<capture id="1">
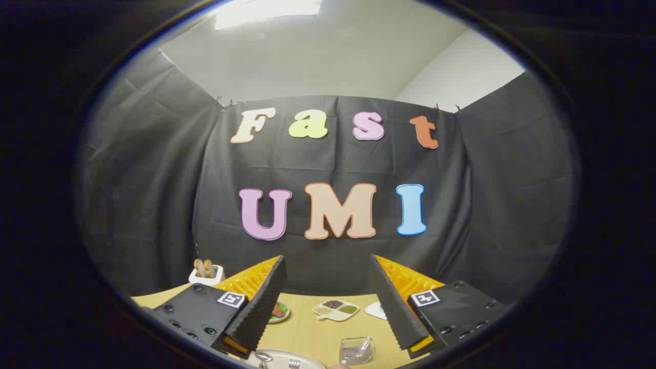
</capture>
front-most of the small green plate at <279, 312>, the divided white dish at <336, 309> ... the small green plate
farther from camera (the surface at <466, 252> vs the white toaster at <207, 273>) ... the surface at <466, 252>
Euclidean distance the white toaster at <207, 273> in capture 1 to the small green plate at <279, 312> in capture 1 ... 327 millimeters
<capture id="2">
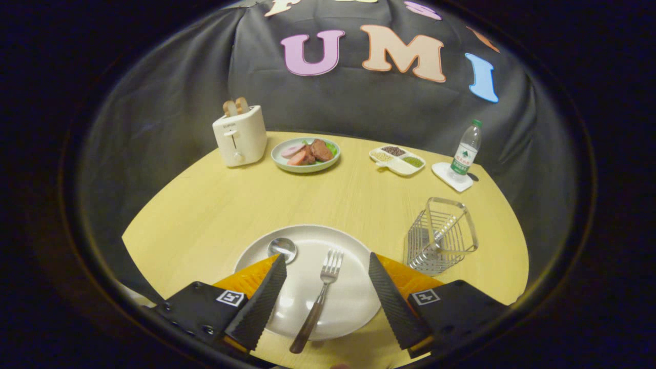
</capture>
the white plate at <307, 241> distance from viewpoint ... 276 millimeters
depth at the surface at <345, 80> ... 525 millimeters
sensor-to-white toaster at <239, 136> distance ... 406 millimeters
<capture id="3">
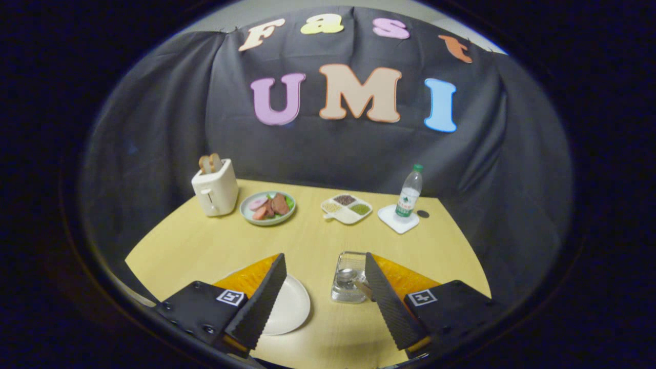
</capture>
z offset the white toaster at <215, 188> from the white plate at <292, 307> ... 237 millimeters
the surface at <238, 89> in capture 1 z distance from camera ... 1569 millimeters
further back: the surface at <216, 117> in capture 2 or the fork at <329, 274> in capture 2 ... the surface at <216, 117> in capture 2
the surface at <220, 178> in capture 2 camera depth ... 436 millimeters
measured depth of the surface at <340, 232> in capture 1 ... 772 millimeters
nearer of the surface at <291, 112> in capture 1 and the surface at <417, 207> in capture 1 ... the surface at <417, 207> in capture 1
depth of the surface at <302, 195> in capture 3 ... 695 millimeters
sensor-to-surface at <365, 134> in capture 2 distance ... 686 millimeters
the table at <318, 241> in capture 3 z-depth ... 455 millimeters
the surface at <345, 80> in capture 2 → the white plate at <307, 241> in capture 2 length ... 659 millimeters
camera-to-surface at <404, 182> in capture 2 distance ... 418 millimeters
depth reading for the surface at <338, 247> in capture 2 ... 269 millimeters
